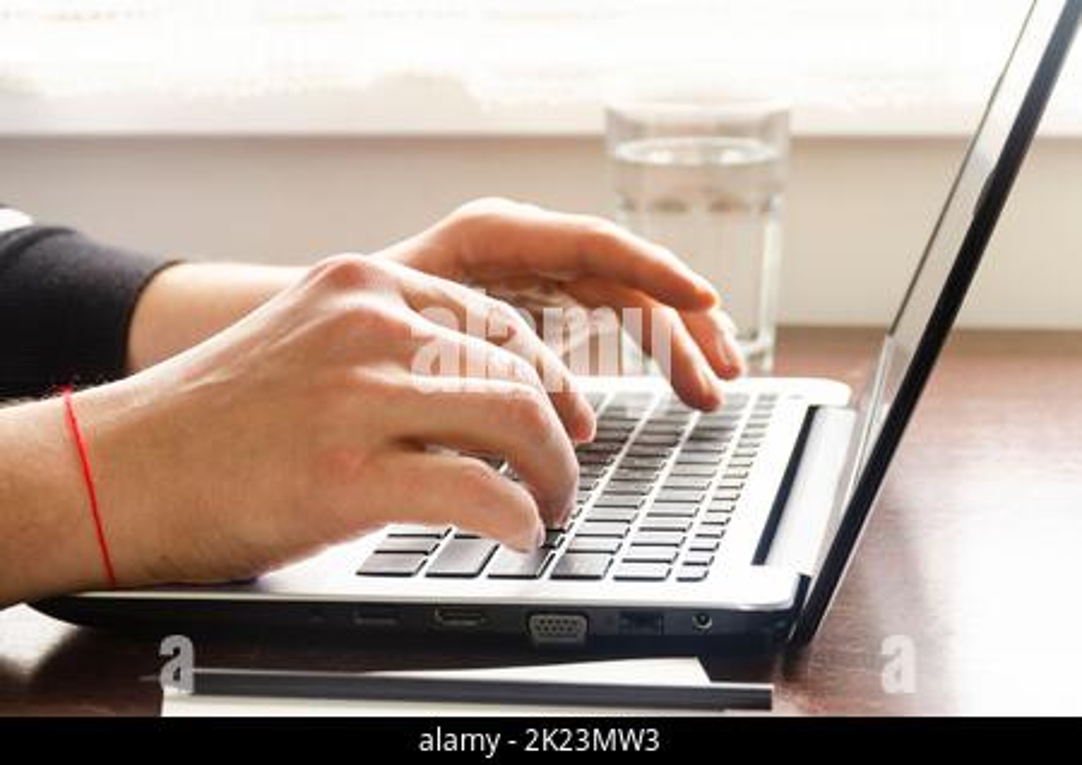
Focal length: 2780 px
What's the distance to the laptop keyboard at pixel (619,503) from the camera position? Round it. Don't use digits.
three feet

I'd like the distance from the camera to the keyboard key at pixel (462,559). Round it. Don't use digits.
three feet

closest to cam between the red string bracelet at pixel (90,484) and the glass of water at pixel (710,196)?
the red string bracelet

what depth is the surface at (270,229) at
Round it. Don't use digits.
five feet

